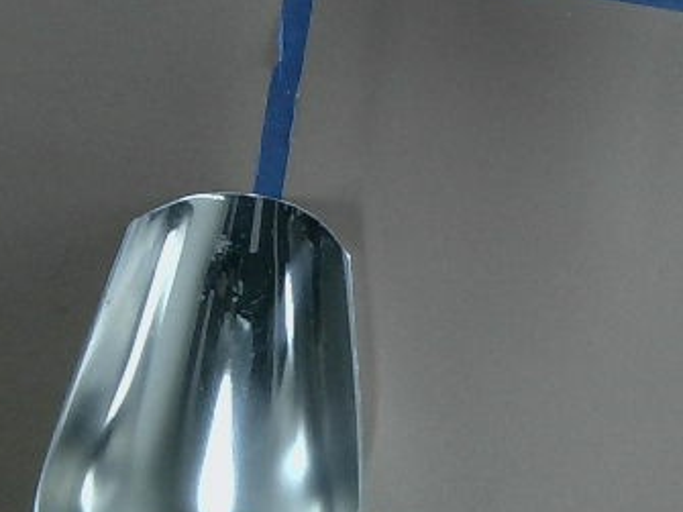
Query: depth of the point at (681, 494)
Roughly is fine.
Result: 324 millimetres
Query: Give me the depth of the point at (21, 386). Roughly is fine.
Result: 331 millimetres
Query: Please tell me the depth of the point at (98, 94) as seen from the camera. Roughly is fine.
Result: 322 millimetres
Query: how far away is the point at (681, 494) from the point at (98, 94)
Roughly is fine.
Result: 243 millimetres
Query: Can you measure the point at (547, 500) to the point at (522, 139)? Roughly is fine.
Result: 126 millimetres
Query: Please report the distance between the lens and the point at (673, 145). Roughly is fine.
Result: 313 millimetres
